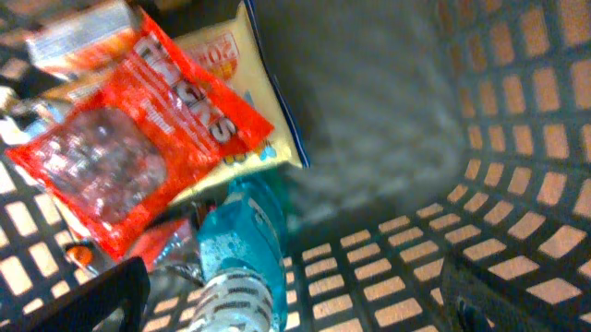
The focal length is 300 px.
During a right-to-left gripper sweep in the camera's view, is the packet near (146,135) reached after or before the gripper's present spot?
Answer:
after
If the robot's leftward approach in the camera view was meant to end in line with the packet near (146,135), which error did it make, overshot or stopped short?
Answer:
stopped short
